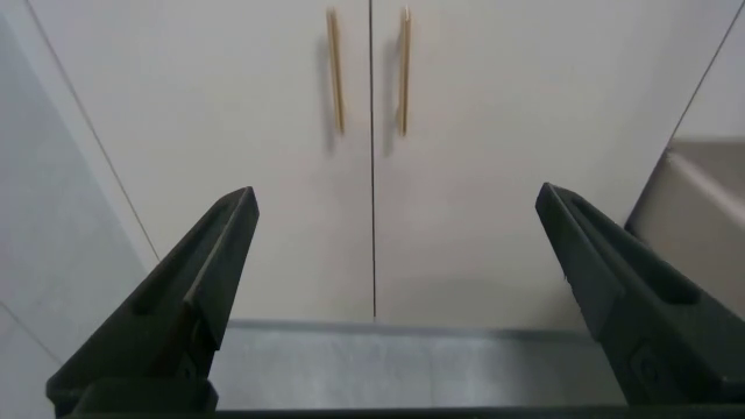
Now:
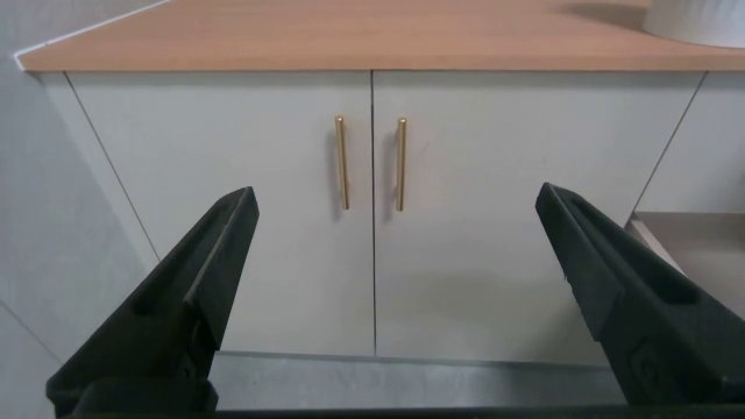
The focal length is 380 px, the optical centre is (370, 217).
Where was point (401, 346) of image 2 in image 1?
[403, 312]
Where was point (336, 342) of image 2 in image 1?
[332, 308]
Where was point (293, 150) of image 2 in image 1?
[281, 62]
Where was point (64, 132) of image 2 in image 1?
[16, 40]
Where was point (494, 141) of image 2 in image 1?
[512, 47]
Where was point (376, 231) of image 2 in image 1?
[376, 167]
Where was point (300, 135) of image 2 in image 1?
[288, 42]
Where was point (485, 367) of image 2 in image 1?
[495, 340]
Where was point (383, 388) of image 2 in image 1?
[384, 361]
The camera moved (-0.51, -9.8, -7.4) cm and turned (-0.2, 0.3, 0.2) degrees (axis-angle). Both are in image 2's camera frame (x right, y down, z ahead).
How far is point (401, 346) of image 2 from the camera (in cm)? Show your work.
Same point in image 1: (403, 312)
Lens distortion: small
Corrected for the turn = (403, 312) rotated by (0.2, -0.3, -0.2) degrees = (401, 310)
Shift in y = 310 − 346 = -36 px
Pixels from centre = 310 − 217 = 93 px
Depth = (focal length × move down − pixels from centre × move ahead) / shift = (380 × (-9.8) − 93 × (-7.4)) / (-36) = (-3724 − (-688.2)) / (-36) = -3035.8 / (-36) = 84.3 cm
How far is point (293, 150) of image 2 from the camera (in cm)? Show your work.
Same point in image 1: (281, 62)
Lens distortion: small
Corrected for the turn = (281, 62) rotated by (0.2, -0.3, -0.2) degrees = (278, 61)
Shift in y = 61 − 150 = -89 px
Pixels from centre = 61 − 217 = -156 px
Depth = (focal length × move down − pixels from centre × move ahead) / shift = (380 × (-9.8) − (-156) × (-7.4)) / (-89) = (-3724 − 1154.4) / (-89) = -4878.4 / (-89) = 54.8 cm
